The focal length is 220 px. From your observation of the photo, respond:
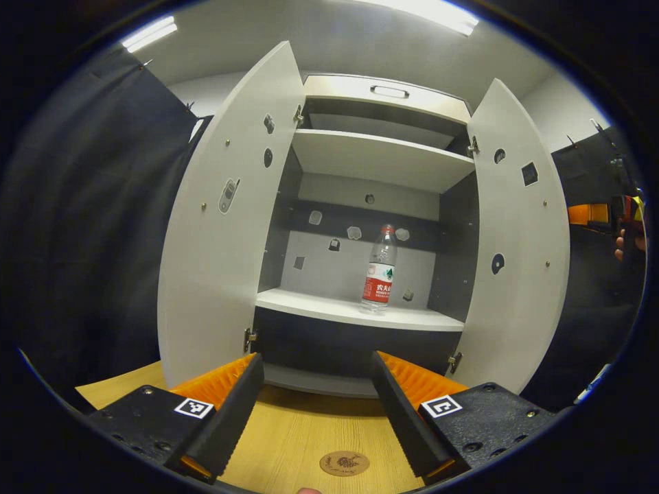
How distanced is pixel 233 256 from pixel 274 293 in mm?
258

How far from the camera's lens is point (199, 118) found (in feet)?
3.20

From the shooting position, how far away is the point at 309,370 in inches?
18.25

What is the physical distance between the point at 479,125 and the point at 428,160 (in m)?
0.20

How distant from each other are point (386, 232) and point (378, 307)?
19.4 cm

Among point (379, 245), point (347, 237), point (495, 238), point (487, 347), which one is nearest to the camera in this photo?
point (487, 347)

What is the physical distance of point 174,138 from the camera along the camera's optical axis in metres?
0.80

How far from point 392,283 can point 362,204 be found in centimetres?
30.7

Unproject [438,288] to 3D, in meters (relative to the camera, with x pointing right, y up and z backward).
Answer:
(0.336, -0.142, -0.602)

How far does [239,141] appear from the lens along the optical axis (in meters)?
0.25

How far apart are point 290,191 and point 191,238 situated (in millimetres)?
429

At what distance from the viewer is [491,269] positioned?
349mm

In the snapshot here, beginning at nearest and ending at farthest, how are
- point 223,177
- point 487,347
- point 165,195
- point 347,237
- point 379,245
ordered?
1. point 223,177
2. point 487,347
3. point 379,245
4. point 347,237
5. point 165,195

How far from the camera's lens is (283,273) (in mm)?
699

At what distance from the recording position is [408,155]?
489mm

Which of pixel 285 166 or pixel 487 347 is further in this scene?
pixel 285 166

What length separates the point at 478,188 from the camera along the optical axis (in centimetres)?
41.8

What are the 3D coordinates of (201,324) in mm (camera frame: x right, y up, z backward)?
(-163, -114, -230)

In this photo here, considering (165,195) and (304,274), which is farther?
(165,195)

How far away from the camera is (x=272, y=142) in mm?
361

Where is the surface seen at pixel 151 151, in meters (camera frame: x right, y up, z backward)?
(-0.796, 0.500, -0.651)

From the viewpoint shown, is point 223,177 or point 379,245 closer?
point 223,177

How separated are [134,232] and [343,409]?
41.13 inches
